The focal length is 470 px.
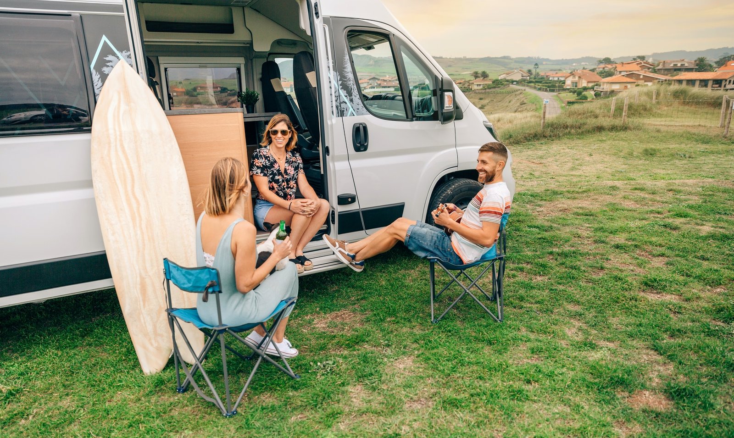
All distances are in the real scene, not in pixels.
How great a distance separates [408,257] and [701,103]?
1548cm

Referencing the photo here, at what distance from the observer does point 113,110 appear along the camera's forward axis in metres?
3.13

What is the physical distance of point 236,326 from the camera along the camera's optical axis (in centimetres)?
253

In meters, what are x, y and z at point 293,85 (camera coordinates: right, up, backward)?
(-0.81, 1.49, -5.23)

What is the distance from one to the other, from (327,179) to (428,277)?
1.35 metres

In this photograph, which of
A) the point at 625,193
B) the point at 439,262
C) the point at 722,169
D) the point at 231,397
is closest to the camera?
the point at 231,397

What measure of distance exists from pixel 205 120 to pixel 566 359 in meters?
3.02

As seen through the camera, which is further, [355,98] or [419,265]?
[419,265]

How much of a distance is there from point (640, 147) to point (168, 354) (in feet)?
39.5

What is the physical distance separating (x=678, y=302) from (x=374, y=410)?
2800mm

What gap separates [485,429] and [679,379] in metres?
1.29

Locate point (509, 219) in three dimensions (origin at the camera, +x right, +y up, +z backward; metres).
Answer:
(1.87, -0.01, -6.16)

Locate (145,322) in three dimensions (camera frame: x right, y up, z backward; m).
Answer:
(-1.48, -0.69, -3.14)

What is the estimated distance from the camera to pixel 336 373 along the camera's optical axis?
2918 mm

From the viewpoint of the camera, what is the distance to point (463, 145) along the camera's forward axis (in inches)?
183

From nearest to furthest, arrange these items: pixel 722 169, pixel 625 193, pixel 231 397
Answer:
pixel 231 397 < pixel 625 193 < pixel 722 169

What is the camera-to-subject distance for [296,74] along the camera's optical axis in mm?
4840

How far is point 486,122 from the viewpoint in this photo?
4.86 metres

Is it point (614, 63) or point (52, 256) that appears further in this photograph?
point (614, 63)

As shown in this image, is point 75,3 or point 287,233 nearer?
point 75,3

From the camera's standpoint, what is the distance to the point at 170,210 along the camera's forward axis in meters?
3.28

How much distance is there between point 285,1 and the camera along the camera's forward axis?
217 inches

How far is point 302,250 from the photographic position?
4008 millimetres
